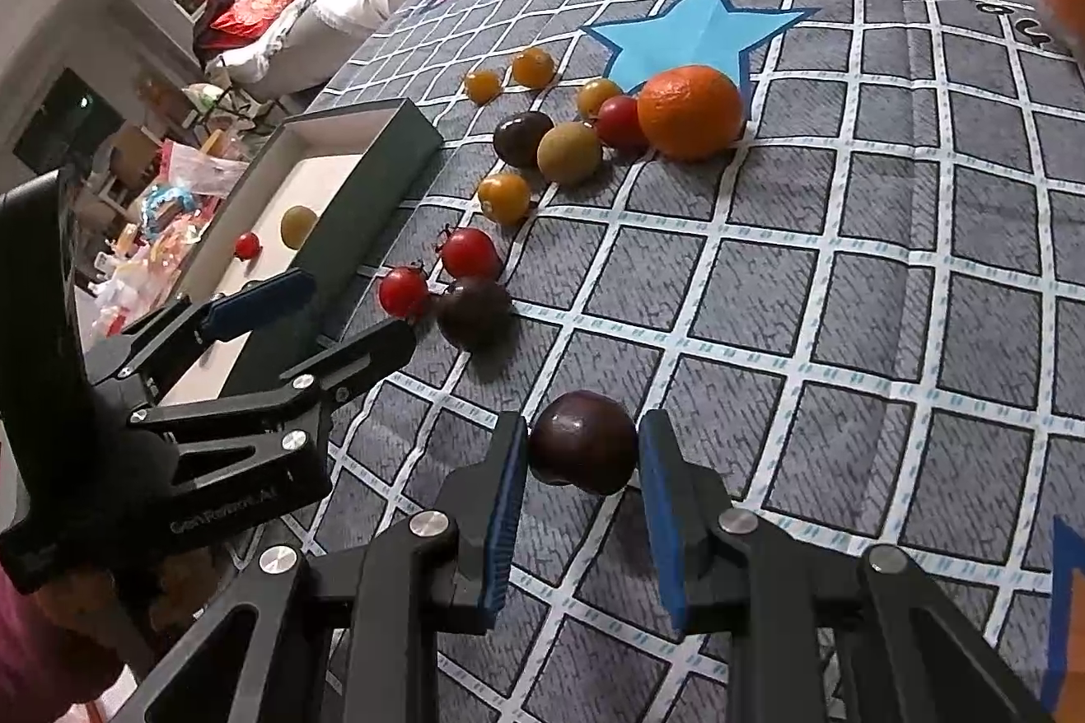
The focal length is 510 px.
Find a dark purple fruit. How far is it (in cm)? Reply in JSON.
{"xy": [585, 438], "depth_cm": 12.2}
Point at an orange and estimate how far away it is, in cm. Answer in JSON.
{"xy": [690, 108], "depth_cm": 16.6}
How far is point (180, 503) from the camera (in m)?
0.090
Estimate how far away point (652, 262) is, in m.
0.174
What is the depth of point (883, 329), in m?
0.126
